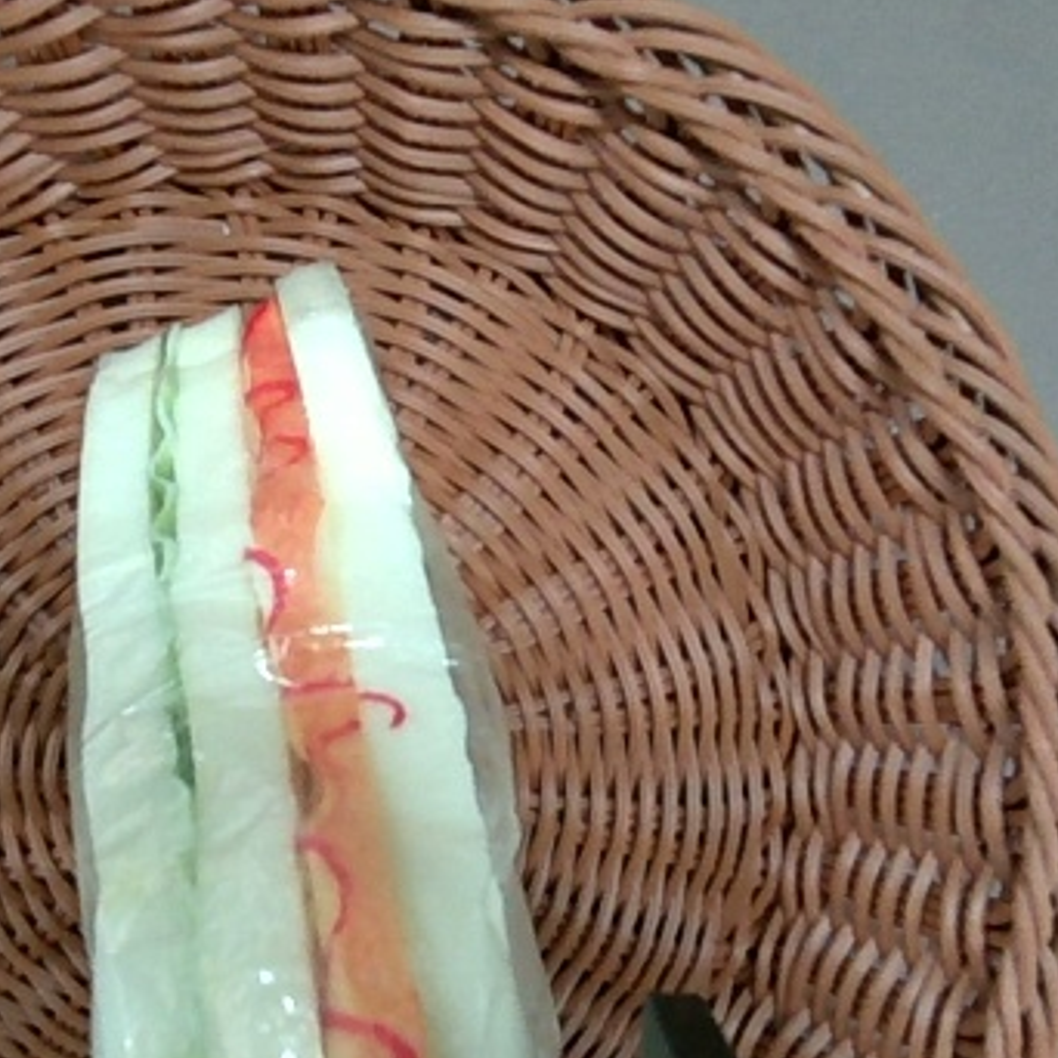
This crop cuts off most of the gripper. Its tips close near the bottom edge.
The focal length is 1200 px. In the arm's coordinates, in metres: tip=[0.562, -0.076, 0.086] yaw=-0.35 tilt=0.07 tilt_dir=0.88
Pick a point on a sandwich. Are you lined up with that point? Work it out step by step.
Sandwich: pixel (286, 861)
Spot straight below the gripper: (296, 1012)
Gap right in the image ≈ 0.000 m
Gap up in the image ≈ 0.028 m
Image right, in the arm's axes = (cos(yaw), sin(yaw)) = (cos(-0.35), sin(-0.35)) = (0.939, -0.343)
Image up, in the arm's axes = (-sin(yaw), cos(yaw)) = (0.343, 0.939)
Move = gap right * image right + gap up * image up = 0.000 * (0.939, -0.343) + 0.028 * (0.343, 0.939) = (0.010, 0.026) m
Target = tip + move = (0.562, -0.076) + (0.010, 0.026) = (0.572, -0.050) m
Length of the move = sqrt(0.010^2 + 0.026^2) = 0.028 m
Lined up (within 0.02 m)? 0.028 >= 0.02, so no
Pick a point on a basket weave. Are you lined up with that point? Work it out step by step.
Basket weave: pixel (781, 490)
Spot straight below the gripper: (296, 1012)
Gap right in the image ≈ 0.088 m
Gap up in the image ≈ 0.071 m
Image right, in the arm's axes = (cos(yaw), sin(yaw)) = (cos(-0.35), sin(-0.35)) = (0.939, -0.343)
Image up, in the arm's axes = (-sin(yaw), cos(yaw)) = (0.343, 0.939)
Move = gap right * image right + gap up * image up = 0.088 * (0.939, -0.343) + 0.071 * (0.343, 0.939) = (0.107, 0.036) m
Target = tip + move = (0.562, -0.076) + (0.107, 0.036) = (0.669, -0.040) m
Length of the move = sqrt(0.107^2 + 0.036^2) = 0.113 m
Lined up (within 0.02 m)? 0.113 >= 0.02, so no
